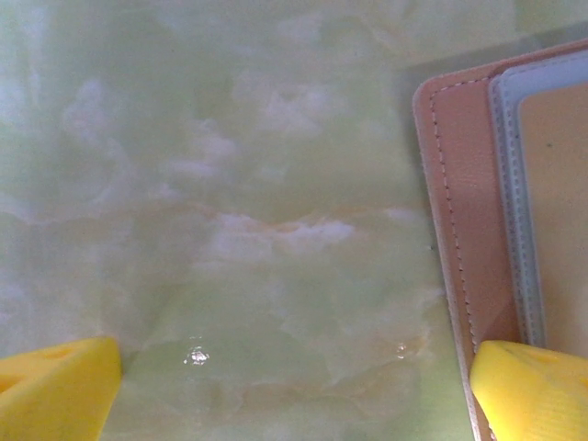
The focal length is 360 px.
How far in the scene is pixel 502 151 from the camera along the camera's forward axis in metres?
0.084

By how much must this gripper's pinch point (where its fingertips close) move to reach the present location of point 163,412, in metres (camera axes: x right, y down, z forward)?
(-0.036, 0.022, 0.001)

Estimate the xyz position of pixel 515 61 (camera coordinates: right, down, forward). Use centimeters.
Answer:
(5.2, -3.7, 8.3)

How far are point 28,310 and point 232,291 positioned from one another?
0.054m

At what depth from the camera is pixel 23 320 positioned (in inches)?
3.69

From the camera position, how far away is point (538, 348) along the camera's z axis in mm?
82

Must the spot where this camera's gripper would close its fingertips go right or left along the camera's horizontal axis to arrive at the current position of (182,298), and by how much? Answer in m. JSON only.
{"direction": "left", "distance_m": 0.030}

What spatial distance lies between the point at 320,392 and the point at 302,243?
4.1 centimetres

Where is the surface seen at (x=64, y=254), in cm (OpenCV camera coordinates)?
(-5.9, 0.9, 9.2)

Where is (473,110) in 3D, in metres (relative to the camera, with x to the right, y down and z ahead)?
(0.042, -0.025, 0.083)

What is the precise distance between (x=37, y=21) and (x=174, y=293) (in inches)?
2.87

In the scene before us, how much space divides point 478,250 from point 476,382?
1.35 inches

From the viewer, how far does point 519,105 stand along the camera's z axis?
0.082 meters

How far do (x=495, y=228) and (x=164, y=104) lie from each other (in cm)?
8.6

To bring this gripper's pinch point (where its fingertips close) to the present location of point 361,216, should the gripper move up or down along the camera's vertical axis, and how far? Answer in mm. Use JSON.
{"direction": "up", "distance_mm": 31}

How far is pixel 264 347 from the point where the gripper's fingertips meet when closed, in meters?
0.010

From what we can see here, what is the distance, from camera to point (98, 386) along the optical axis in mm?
82

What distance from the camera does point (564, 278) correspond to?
3.38 inches

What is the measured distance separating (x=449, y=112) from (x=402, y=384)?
0.070 metres

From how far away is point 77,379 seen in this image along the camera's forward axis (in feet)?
0.246

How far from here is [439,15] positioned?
0.276 ft

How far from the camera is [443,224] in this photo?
89 mm
